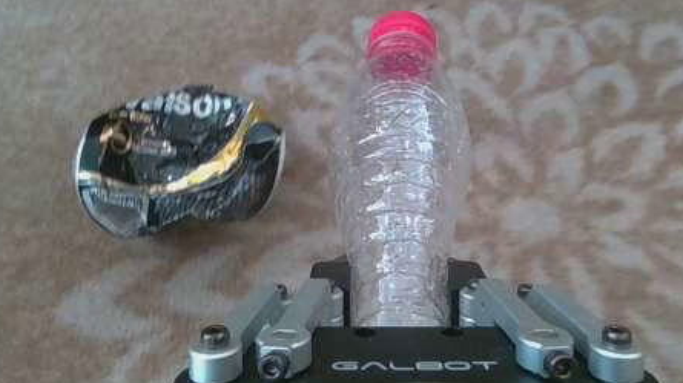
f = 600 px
Can you estimate how wide the wad actually is in millimetres?
Answer:
99 mm
